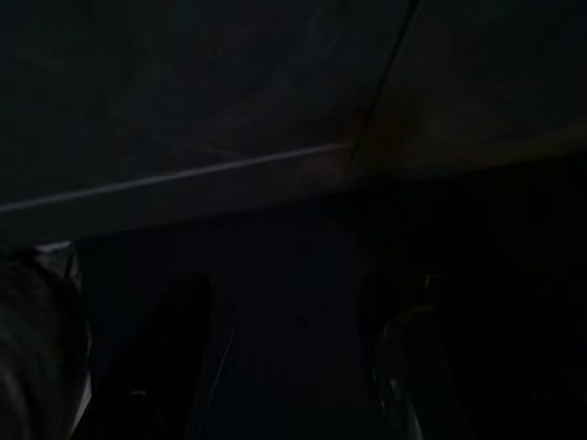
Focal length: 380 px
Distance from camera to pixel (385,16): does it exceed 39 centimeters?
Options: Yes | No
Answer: No
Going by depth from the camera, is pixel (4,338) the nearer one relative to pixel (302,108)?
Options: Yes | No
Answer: No
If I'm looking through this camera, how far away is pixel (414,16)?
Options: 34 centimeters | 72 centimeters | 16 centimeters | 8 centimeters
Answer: 16 centimeters
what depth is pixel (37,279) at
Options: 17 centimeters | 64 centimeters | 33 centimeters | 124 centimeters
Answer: 64 centimeters
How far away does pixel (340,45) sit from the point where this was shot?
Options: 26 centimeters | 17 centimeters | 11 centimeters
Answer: 17 centimeters
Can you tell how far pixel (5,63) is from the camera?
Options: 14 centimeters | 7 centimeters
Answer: 14 centimeters
